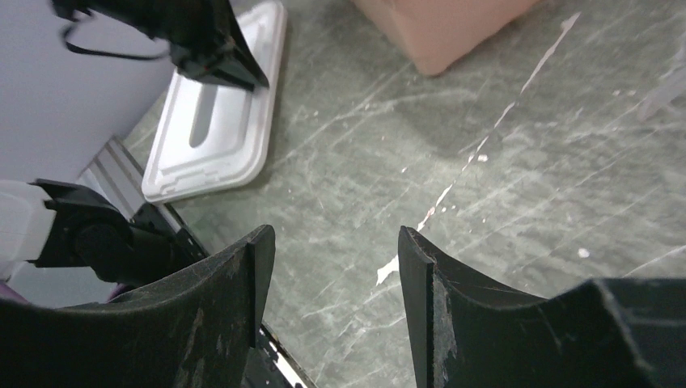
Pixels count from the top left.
To bring the white lid seen at x=208, y=155 within the gripper's grasp, should the gripper travel toward the camera image's right side?
No
Scanning the photo from its left edge to its right, does the centre come after or before the white lid seen at x=208, y=155?
After
